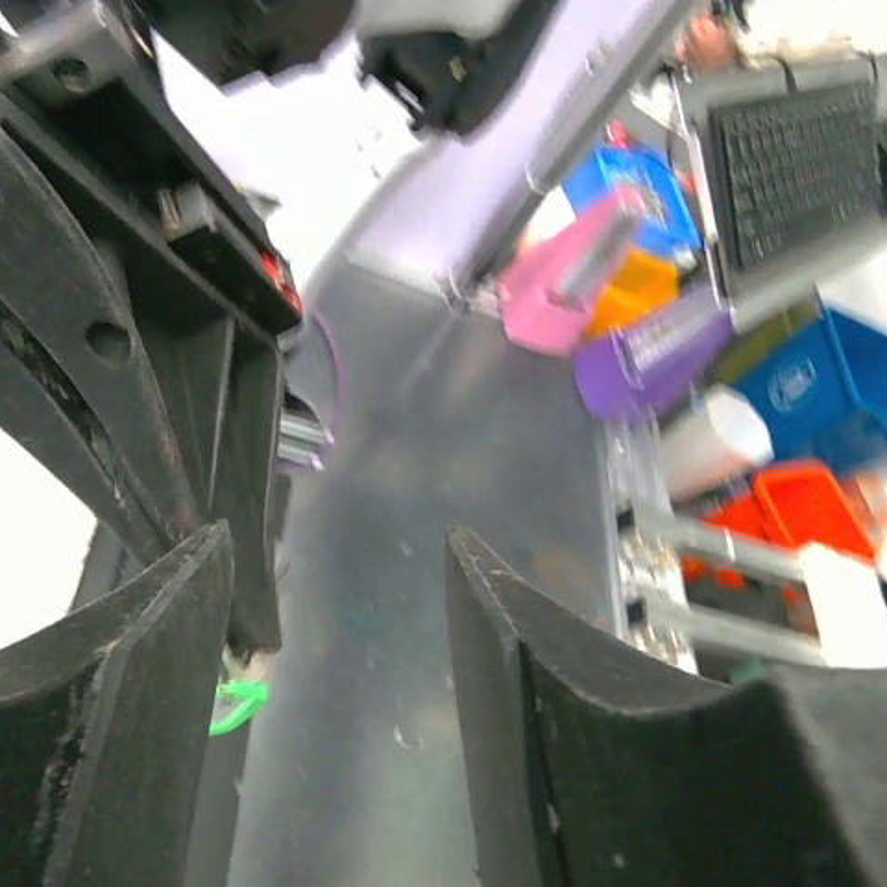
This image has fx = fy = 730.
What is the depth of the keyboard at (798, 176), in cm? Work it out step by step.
Real size ≈ 12.3 cm
Endpoints: (788, 95), (807, 243)
Apparent size = √((807 - 788)² + (243 - 95)²) = 149 px
Depth = focal length · real size / apparent size = 730 · 12.3 / 149 = 60.3 cm
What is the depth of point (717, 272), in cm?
54.9
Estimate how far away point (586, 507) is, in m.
0.815
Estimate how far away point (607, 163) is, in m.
1.014
